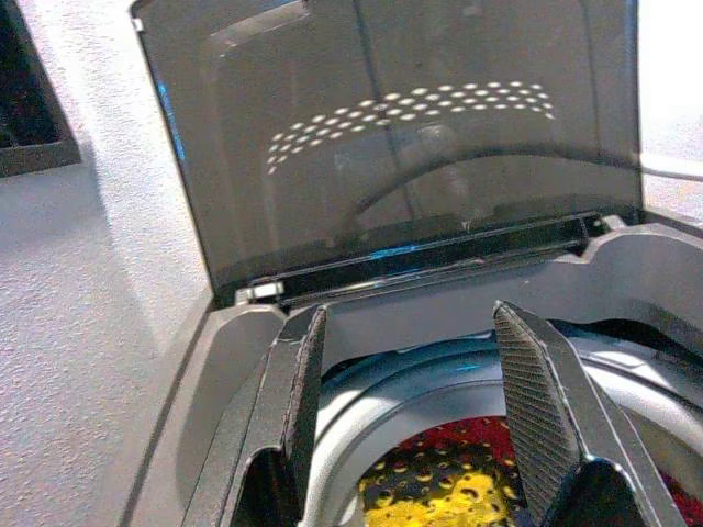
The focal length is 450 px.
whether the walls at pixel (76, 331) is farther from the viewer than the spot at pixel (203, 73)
Yes

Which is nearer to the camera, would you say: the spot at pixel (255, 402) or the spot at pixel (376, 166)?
The spot at pixel (255, 402)

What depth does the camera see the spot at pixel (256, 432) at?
7.0 centimetres

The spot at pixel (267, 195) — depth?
38.7 centimetres

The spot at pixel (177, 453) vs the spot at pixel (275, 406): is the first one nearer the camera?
No

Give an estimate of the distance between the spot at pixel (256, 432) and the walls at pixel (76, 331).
43.2 centimetres

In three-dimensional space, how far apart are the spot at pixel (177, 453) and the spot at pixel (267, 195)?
22.1 centimetres

